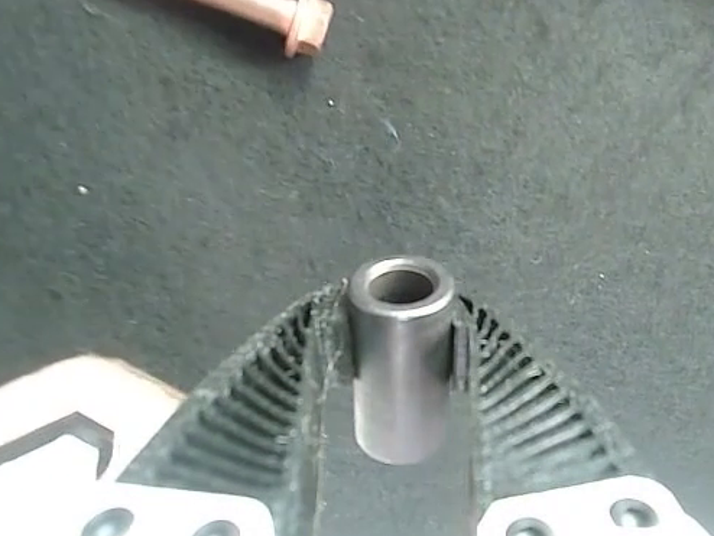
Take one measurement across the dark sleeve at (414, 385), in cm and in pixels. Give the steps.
Actual size: about 4.2 cm
Endpoints: (408, 258), (418, 463)
Apparent size = sqrt((418 - 408)^2 + (463 - 258)^2) = 205 px
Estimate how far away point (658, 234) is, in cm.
24.2
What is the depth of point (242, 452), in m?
0.089
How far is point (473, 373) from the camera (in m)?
0.105
